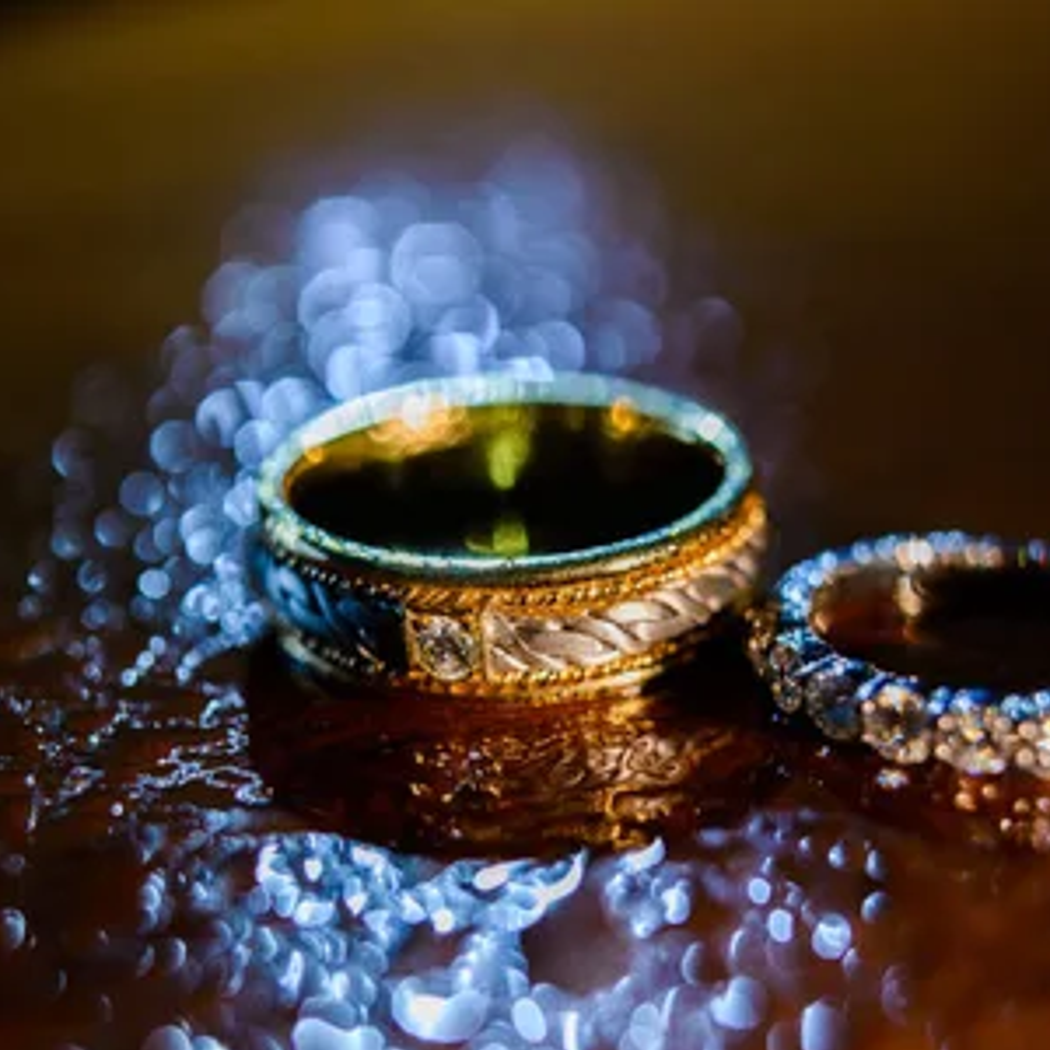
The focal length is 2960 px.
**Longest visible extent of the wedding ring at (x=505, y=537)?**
Around 23 mm, longest side.

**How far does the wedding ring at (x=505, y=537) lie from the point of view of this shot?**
About 141 mm from the camera.

